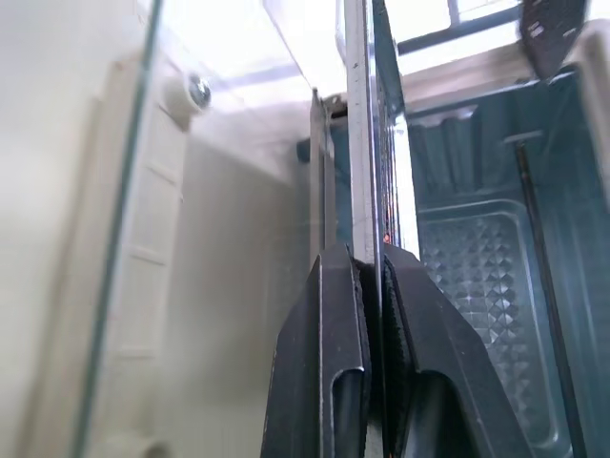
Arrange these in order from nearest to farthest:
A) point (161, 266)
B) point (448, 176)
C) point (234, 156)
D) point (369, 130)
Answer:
point (369, 130) → point (161, 266) → point (234, 156) → point (448, 176)

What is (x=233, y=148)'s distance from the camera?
0.248 metres

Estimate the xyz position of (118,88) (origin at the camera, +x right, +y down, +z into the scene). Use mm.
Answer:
(-76, -58, 155)

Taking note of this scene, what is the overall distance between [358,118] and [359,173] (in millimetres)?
14

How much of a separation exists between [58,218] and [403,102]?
158 millimetres

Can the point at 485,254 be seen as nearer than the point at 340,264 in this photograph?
No

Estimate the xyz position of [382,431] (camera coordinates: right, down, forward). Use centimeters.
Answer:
(1.5, 3.7, 6.7)

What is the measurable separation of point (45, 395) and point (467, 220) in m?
0.349

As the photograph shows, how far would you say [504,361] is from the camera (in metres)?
0.316

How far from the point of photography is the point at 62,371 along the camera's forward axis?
4.60 inches

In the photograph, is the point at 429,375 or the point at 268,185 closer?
the point at 429,375

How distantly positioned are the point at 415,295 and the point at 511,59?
21.7 centimetres

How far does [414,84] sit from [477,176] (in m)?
0.132

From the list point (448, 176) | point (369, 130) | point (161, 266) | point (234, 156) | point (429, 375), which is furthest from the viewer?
point (448, 176)

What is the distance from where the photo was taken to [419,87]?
0.802 feet

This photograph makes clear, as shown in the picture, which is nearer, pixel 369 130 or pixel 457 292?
pixel 369 130

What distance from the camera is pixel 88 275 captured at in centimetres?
13.0

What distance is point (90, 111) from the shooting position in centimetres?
14.3

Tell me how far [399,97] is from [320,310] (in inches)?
5.70

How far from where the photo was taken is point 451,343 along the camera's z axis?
0.200 feet

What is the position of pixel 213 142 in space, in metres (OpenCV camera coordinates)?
(-0.051, -0.051, 0.223)

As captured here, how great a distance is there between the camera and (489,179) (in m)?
0.336

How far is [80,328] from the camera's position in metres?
0.124
